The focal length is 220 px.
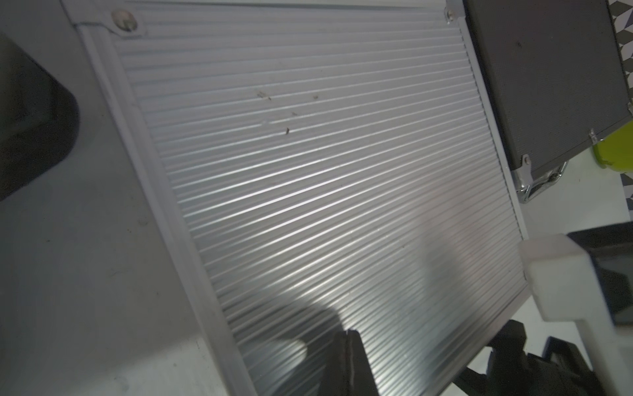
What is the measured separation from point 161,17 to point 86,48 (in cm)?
2.6

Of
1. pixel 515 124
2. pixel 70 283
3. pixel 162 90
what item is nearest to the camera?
pixel 162 90

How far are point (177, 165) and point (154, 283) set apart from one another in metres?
0.074

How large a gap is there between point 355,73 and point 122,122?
101mm

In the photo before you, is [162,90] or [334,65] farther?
[334,65]

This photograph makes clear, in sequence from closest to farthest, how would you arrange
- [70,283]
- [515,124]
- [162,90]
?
[162,90]
[70,283]
[515,124]

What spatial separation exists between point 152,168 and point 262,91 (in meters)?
0.050

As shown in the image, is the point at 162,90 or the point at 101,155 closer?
the point at 162,90

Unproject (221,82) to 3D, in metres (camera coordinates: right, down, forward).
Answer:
(-0.041, -0.045, 0.089)

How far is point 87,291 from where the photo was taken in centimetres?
10.7

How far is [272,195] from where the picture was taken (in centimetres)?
9.1

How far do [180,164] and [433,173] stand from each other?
0.129m

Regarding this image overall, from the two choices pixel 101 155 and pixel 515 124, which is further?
pixel 515 124

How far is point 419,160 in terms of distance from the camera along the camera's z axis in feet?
0.425

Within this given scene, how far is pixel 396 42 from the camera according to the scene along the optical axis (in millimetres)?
132

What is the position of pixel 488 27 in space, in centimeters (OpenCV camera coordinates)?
(12.6, -12.6, 17.0)

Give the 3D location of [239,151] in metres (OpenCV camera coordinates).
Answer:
(-0.034, -0.018, 0.087)

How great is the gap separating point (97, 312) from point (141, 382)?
0.131ft

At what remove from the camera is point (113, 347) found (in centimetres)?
11.0

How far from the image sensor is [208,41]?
0.289 ft

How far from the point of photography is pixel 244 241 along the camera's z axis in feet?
0.285

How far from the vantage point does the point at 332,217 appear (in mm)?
103

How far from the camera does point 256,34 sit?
96mm
